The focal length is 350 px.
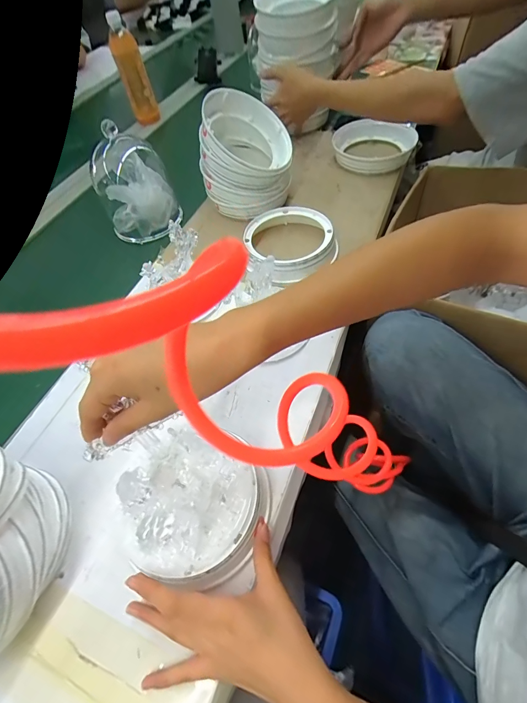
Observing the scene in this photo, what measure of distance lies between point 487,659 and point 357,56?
116.4cm

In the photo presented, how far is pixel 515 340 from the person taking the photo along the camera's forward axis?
0.459m

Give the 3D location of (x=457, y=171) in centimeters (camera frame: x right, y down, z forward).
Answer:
(36.4, -33.7, 65.2)

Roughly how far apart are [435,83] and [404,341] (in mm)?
398

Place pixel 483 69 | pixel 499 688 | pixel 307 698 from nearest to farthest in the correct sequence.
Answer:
pixel 307 698
pixel 499 688
pixel 483 69

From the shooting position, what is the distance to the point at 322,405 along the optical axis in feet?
1.367

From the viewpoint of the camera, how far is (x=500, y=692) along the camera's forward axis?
1.152ft

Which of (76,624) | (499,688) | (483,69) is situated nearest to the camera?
(76,624)

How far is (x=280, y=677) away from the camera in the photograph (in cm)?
24.8

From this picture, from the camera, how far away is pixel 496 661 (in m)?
0.365

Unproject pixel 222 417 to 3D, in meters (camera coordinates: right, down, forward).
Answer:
(-0.049, 0.079, 0.413)

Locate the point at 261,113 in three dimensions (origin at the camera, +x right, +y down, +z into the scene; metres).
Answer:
(-0.003, -0.412, 0.604)

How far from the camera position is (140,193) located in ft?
2.074

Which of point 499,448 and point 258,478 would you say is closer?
point 258,478

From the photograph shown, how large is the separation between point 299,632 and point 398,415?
0.977ft

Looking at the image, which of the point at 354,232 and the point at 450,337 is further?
the point at 354,232

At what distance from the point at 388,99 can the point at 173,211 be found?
41.8 centimetres

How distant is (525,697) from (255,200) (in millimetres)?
695

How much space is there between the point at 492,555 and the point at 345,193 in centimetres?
59.9

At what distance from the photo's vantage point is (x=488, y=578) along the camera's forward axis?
16.57 inches

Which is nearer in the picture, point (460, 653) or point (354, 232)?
point (460, 653)

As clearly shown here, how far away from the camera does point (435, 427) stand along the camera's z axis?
450mm

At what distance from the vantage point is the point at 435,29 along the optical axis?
104.0 centimetres
